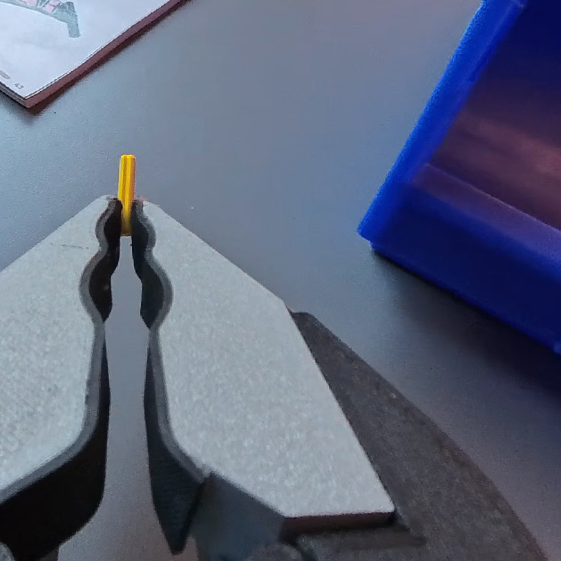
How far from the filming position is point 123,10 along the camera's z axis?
0.241 m

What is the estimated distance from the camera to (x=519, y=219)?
0.554 feet

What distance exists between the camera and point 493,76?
0.907 ft

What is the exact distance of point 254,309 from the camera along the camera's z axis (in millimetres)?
99

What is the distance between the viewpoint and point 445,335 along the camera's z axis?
20.8cm

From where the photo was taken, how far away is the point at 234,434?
7.6 centimetres

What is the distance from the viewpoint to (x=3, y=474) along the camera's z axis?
6.2 cm

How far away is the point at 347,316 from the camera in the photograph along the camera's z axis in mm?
201

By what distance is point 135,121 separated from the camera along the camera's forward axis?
0.217 meters
